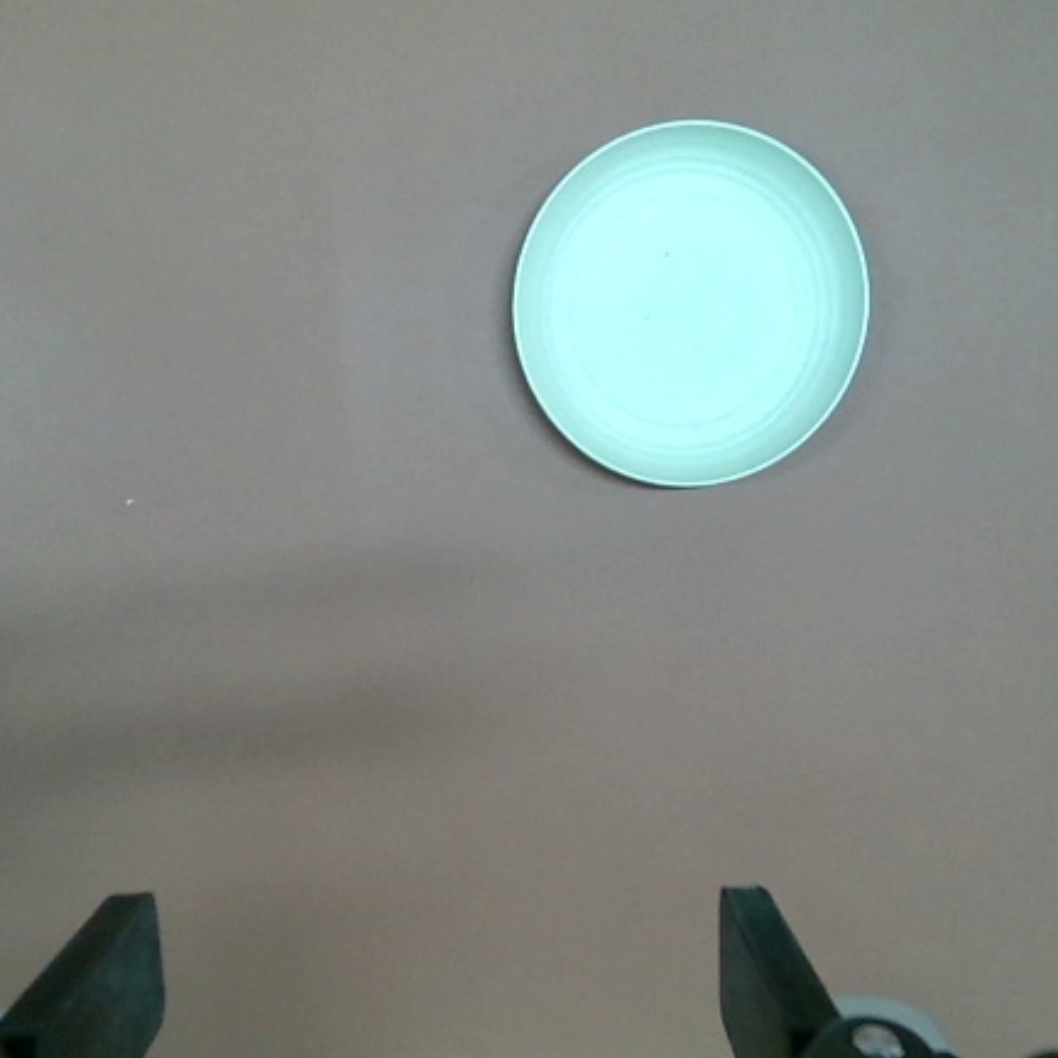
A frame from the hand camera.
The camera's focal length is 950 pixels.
The green plate measures 228 mm across.
The camera is separated from the green plate by 611 mm.
